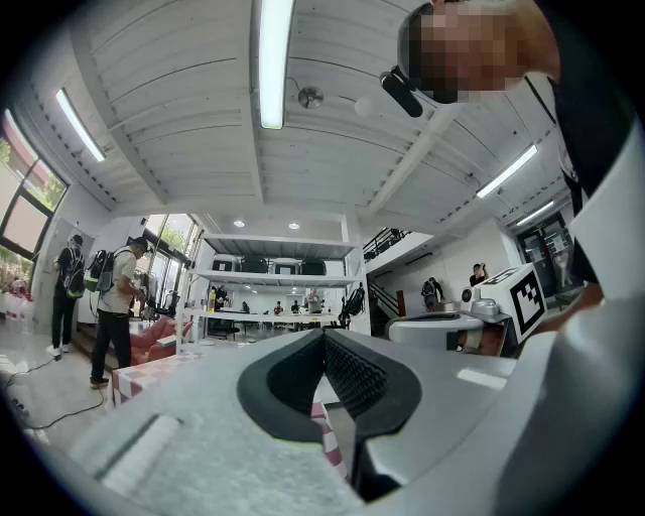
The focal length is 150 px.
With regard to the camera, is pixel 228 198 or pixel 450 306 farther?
pixel 450 306

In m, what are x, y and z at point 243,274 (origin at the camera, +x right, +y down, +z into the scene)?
(-0.865, 0.199, 1.551)

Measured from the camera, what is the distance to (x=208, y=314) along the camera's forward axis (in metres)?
1.315

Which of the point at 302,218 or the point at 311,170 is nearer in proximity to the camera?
the point at 311,170

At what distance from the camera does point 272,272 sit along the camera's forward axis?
177.6 centimetres

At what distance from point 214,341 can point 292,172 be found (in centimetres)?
268.2

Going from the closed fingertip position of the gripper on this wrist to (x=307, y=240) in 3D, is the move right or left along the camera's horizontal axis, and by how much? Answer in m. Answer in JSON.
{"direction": "left", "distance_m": 0.189}

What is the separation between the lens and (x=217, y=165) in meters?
1.866

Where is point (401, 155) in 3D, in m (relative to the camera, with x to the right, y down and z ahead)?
(1.196, -1.522, 1.883)

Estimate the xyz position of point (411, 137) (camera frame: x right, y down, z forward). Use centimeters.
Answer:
(122.5, -163.3, 157.9)

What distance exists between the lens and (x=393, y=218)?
10.462ft

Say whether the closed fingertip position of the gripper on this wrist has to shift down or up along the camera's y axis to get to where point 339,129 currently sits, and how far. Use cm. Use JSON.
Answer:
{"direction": "up", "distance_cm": 164.6}

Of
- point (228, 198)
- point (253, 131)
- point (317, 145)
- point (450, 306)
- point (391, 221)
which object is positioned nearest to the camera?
point (253, 131)

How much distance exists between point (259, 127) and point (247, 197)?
1321 millimetres

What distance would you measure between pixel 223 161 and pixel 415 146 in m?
2.793

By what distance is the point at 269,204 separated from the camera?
263.4 centimetres

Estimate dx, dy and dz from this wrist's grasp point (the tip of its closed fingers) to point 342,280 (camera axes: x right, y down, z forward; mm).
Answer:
(239, 245, 1733)

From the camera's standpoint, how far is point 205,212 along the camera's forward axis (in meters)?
2.539

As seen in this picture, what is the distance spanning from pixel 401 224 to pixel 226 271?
11.536 feet

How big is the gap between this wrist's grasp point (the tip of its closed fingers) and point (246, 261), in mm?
1942

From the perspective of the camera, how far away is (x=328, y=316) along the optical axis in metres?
1.579

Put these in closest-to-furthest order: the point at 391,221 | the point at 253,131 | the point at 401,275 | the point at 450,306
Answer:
1. the point at 253,131
2. the point at 391,221
3. the point at 450,306
4. the point at 401,275

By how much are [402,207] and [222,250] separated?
11.720 ft

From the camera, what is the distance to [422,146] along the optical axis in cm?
153.2

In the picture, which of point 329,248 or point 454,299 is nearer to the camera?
point 329,248

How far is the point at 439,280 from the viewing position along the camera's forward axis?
4.446m

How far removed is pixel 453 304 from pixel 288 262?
4946 millimetres
